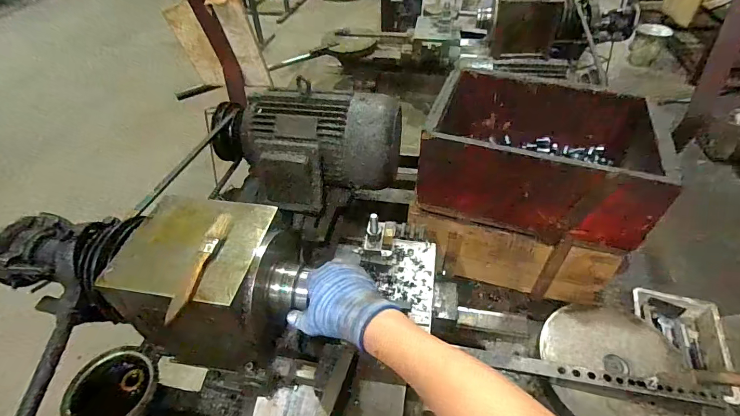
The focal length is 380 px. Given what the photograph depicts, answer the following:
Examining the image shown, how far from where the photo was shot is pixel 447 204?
0.66 meters

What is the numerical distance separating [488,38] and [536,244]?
2.833 ft

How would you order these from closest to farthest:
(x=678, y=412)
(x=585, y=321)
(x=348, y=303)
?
(x=348, y=303) < (x=678, y=412) < (x=585, y=321)

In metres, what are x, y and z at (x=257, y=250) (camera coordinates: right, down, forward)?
(-0.141, 0.053, 0.480)

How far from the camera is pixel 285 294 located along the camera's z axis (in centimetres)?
49.0

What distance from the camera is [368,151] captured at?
2.340ft

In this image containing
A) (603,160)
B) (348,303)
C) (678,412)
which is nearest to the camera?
(348,303)

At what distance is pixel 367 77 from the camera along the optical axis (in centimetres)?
142.9

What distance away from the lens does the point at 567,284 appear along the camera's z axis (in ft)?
2.27

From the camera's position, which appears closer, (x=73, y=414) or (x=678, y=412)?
(x=678, y=412)

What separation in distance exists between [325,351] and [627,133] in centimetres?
63.4

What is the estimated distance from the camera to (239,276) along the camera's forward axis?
447 millimetres

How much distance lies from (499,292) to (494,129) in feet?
1.07

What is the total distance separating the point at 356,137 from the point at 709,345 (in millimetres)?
712

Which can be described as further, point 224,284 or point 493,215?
point 493,215

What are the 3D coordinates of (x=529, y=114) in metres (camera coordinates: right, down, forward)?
(0.309, -0.181, 0.743)

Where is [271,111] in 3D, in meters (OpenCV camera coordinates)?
(-0.193, -0.187, 0.747)

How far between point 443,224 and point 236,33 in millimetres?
622

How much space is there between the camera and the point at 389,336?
373 millimetres

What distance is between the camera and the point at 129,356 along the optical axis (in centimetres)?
64.8

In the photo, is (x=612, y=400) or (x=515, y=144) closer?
(x=612, y=400)

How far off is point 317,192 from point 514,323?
1.318 feet

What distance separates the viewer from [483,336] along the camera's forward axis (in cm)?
58.7
